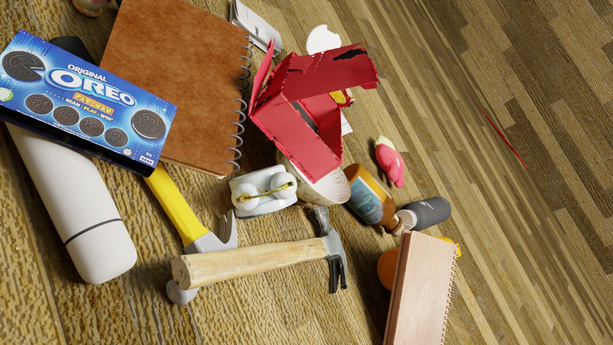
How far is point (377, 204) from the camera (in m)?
0.77
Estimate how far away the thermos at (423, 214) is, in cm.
94.5
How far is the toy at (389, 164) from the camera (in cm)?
98.3
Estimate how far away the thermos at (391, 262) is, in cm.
82.7
